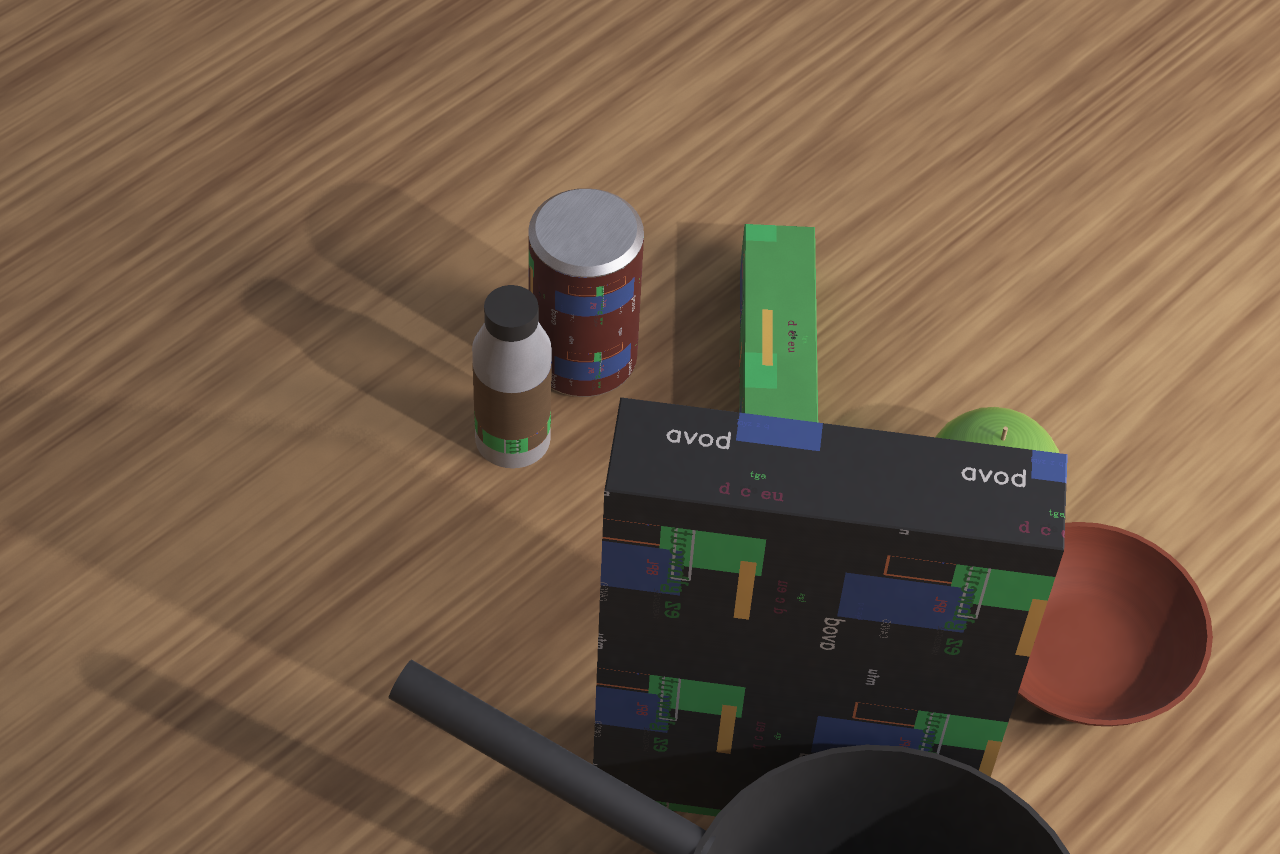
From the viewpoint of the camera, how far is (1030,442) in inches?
53.84

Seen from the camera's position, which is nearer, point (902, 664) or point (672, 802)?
point (902, 664)

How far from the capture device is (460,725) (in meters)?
1.178

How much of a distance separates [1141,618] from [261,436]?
52.3 cm

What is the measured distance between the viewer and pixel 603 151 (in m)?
1.581

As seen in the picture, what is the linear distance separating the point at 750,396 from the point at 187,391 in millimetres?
338

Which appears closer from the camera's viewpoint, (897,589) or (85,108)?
(897,589)

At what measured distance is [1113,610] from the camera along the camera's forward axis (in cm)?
138.4

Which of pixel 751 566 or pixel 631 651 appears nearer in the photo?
pixel 751 566

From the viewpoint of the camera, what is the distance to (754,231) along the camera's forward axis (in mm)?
1493

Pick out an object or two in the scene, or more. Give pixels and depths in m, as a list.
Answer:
- box (778, 322): 1.452 m
- bowl (1117, 631): 1.376 m

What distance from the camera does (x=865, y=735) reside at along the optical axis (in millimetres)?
1211

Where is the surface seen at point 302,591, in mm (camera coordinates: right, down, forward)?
(-191, 93, 1377)

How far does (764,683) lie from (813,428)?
15.6 cm

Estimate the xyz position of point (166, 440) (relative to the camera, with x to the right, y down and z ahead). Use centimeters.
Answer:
(-28.0, 0.8, 143.5)

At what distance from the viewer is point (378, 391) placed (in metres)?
1.461

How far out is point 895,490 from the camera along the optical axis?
107.2cm

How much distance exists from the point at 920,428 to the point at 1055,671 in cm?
18.1
